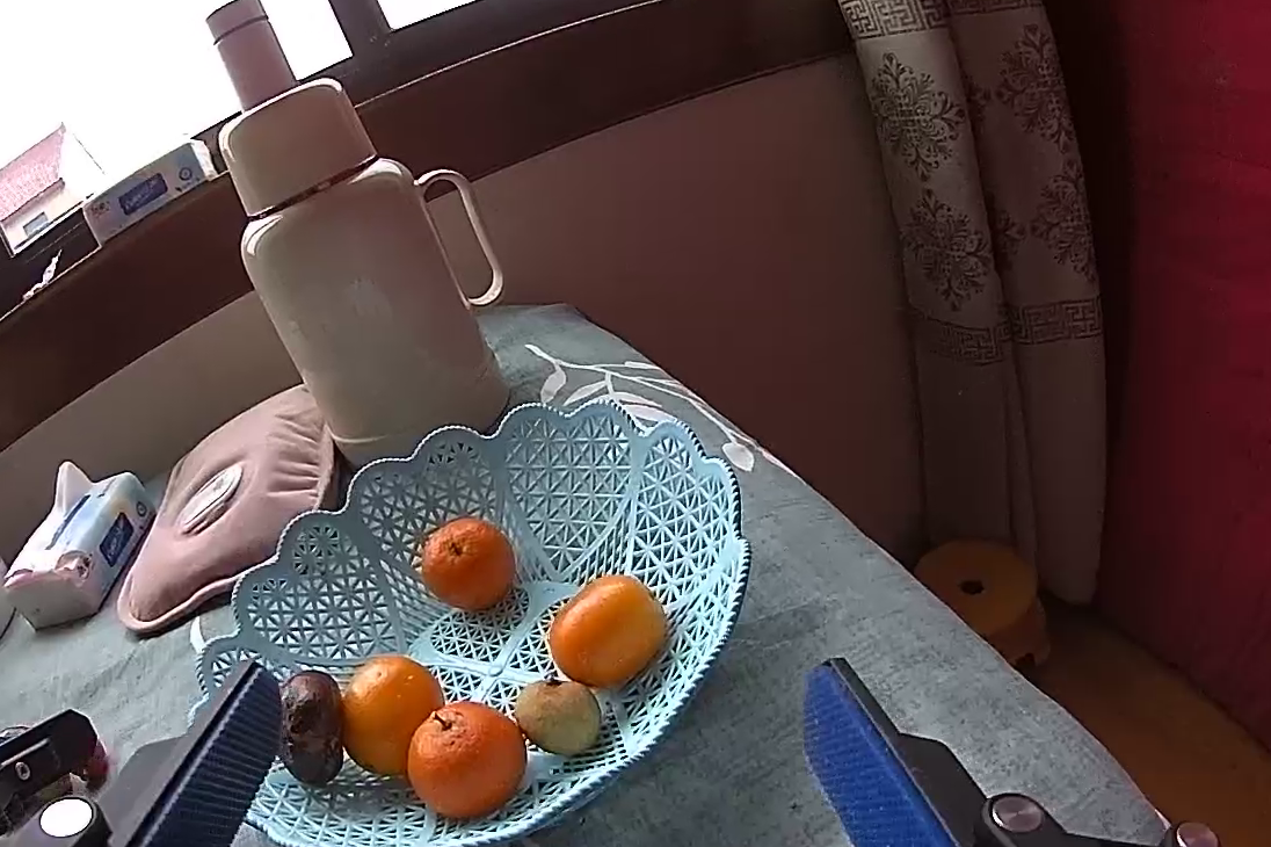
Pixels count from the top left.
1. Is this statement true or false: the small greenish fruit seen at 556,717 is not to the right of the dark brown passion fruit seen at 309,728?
false
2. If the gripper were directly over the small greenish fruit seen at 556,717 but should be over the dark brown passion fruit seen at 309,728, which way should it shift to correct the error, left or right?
left
